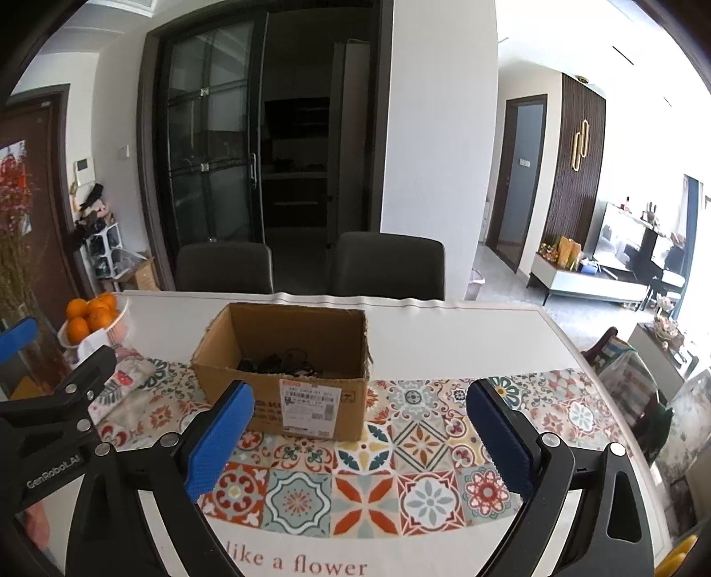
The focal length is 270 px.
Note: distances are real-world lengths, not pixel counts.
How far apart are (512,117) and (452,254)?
273.0 cm

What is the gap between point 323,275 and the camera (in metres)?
2.41

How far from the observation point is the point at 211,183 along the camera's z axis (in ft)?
4.62

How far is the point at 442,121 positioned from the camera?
1147mm

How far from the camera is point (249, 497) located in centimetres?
29.1

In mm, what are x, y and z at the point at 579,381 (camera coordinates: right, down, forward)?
(525, 180, 480)

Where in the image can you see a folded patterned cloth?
(127, 387)

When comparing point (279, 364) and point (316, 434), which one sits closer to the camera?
point (316, 434)

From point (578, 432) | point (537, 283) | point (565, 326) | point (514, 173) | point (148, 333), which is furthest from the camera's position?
point (514, 173)

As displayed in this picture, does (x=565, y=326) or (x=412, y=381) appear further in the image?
(x=565, y=326)

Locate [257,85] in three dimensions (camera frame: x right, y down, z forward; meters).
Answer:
(-0.568, -1.230, 1.078)

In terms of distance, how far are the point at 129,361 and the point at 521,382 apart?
81.6 cm

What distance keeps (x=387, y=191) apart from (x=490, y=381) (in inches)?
45.54

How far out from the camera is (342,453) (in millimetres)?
371

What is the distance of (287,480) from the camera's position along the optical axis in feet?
1.07

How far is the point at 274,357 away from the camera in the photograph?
0.48 metres

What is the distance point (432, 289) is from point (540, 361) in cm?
43.8

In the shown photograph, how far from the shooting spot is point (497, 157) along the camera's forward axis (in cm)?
286.5
